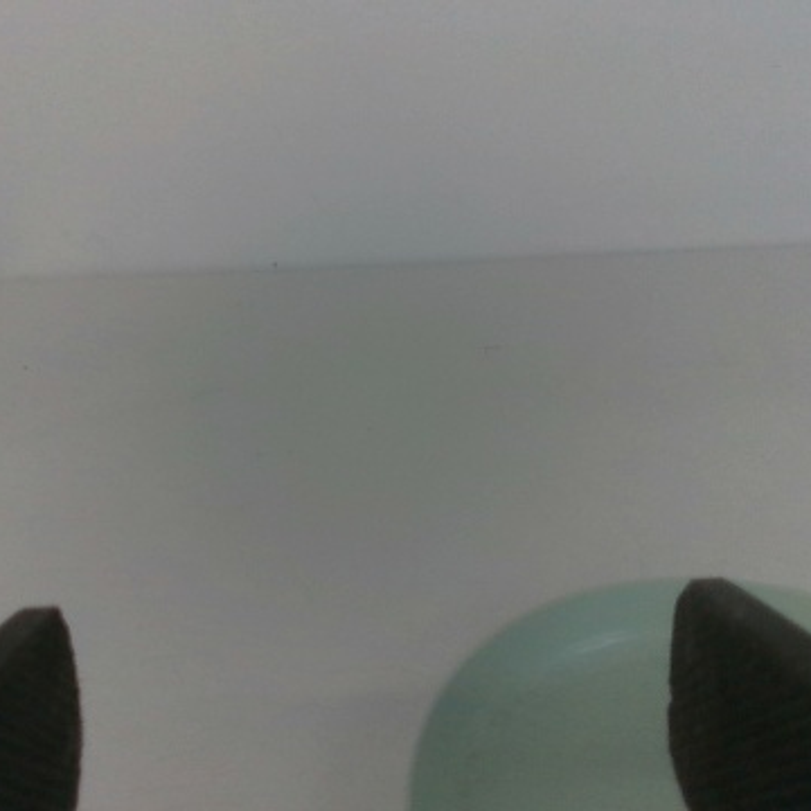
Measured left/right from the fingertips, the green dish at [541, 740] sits 54 mm right.
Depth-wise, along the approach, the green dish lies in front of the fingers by 150 mm.
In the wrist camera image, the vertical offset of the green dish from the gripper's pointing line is 131 mm down.
